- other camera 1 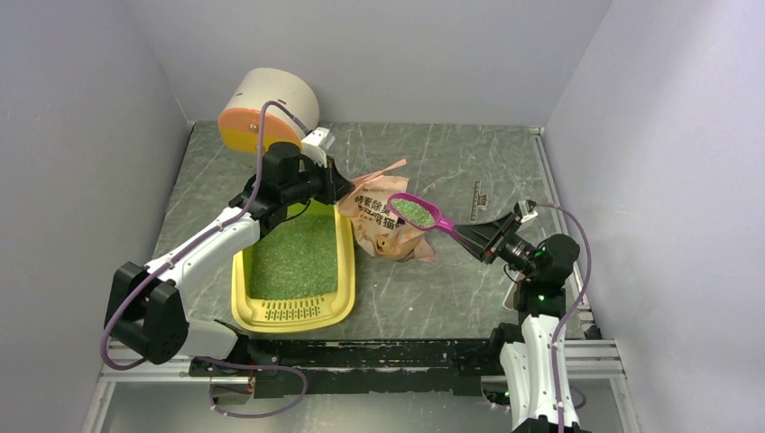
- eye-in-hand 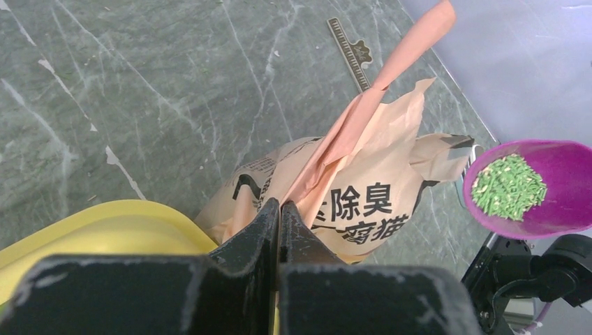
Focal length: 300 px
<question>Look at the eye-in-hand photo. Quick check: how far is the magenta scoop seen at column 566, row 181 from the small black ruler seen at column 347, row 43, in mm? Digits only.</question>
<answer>380</answer>
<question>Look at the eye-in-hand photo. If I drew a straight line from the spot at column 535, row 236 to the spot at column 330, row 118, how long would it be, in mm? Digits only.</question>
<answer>309</answer>
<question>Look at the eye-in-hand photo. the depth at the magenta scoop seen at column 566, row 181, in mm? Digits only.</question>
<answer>204</answer>
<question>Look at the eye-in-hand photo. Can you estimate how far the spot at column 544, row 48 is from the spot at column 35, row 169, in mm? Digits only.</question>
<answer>766</answer>
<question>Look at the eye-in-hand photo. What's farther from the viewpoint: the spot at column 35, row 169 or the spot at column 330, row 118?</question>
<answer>spot at column 330, row 118</answer>
